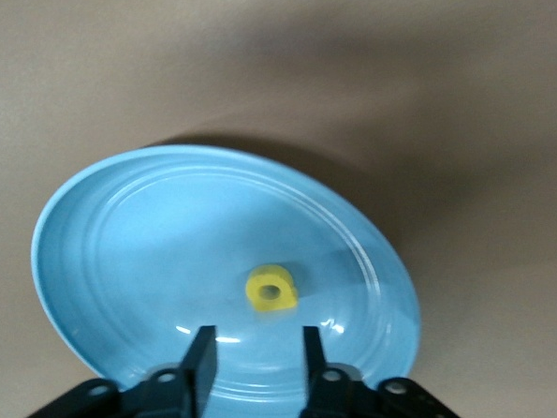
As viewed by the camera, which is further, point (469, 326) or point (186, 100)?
point (469, 326)

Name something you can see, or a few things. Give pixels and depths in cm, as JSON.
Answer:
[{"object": "blue plate", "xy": [120, 252], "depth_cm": 19.4}]

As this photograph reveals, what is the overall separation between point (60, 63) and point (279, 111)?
9.7 cm

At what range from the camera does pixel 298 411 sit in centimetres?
22.3

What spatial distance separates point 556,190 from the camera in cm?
15.1

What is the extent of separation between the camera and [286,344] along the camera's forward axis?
8.27 inches

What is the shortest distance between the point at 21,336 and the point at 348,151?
0.264 meters

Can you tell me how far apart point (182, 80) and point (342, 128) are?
0.229ft

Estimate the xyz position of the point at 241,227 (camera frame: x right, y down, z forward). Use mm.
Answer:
(-18, 9, 176)

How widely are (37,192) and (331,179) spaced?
15.4 cm

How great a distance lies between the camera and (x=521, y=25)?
0.410 ft

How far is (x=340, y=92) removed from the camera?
145 mm

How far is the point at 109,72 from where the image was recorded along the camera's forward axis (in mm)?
154

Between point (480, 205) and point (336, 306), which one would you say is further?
point (336, 306)

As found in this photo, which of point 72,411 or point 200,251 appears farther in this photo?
point 200,251

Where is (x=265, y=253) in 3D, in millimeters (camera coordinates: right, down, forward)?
(-7, 22, 182)

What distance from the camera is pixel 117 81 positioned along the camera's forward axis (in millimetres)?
156

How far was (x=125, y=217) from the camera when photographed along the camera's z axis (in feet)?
0.596
